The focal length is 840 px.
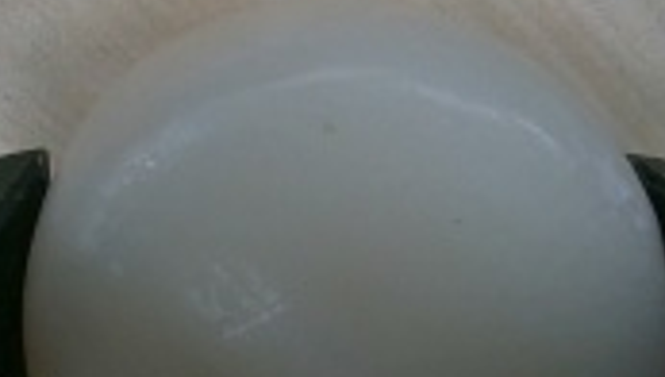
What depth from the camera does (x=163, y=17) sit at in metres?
0.10

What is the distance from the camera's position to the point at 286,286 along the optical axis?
7.6 centimetres

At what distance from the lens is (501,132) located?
7.7 cm

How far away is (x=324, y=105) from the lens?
0.242 feet

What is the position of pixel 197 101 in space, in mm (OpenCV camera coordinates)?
(-12, -8, 74)

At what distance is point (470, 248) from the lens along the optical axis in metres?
0.08

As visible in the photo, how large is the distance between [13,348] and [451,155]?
47 millimetres

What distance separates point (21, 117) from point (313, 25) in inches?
1.97

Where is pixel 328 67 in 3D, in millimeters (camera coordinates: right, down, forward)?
(0, -11, 75)

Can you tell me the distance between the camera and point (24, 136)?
0.11 m

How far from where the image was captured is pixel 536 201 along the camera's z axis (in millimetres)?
78

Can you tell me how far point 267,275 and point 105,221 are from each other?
0.02m

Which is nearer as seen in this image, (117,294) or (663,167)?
(117,294)

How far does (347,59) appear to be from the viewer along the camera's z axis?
0.247 feet

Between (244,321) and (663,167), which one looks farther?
(663,167)

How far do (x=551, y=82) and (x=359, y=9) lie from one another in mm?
20

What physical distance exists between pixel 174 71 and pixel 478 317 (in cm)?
3.6

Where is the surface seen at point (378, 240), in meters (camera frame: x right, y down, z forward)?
(0.004, 0.005, 0.076)

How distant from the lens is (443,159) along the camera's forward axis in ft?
0.25

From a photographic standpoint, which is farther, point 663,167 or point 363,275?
point 663,167
